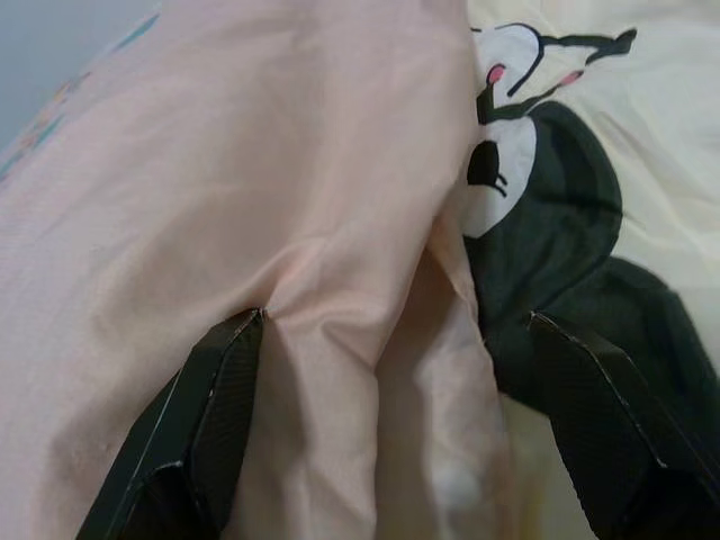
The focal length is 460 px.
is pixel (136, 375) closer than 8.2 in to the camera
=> Yes
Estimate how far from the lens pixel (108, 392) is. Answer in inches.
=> 3.5
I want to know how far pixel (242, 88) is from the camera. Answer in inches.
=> 6.0
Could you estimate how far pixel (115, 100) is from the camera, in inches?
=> 6.0
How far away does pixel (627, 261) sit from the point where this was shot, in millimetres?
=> 159
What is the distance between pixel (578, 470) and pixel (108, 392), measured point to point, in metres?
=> 0.092
